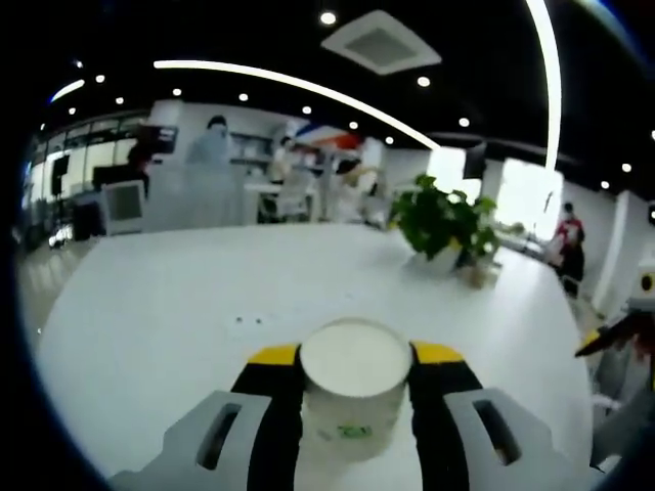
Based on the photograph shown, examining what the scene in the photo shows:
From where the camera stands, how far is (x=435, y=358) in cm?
8.4

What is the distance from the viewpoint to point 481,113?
112.26 inches

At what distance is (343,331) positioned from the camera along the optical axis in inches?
4.08

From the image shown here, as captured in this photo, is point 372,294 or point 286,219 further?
point 286,219

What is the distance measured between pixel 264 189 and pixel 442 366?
2844 mm

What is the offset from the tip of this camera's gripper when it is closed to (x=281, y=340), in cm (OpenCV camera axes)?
(-9.8, 8.0, 16.8)

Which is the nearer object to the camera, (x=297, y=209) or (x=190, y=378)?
(x=190, y=378)

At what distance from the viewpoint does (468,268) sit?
0.630m

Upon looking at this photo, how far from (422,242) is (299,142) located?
4980mm

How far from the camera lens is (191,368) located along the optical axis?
0.625 ft

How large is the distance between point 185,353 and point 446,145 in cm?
595.3

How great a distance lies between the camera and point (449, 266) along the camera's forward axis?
0.648m

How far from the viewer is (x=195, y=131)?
305.0 cm

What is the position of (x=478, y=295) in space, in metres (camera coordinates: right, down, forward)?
(0.381, 0.128, 0.560)

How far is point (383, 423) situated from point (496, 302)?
1.989 ft

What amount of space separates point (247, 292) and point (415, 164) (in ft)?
19.645

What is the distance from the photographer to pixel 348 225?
1158 millimetres

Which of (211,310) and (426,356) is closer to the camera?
(426,356)

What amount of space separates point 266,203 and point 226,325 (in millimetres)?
2411

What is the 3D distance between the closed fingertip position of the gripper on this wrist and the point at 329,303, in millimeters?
297

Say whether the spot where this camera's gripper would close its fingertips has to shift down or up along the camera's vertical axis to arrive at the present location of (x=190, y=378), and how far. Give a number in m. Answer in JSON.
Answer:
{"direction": "down", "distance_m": 0.103}

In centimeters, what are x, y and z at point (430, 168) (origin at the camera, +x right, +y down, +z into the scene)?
(211.4, -220.8, 518.0)

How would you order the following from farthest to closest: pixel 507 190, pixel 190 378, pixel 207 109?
pixel 507 190 → pixel 207 109 → pixel 190 378

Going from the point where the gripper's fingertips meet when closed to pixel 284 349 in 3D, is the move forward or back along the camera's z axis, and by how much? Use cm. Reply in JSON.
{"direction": "back", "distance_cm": 2.6}

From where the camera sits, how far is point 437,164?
4.986m

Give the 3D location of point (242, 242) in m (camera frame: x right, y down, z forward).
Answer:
(-0.347, -0.029, 0.640)

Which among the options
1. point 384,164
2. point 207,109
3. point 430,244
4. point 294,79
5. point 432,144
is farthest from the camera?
point 384,164
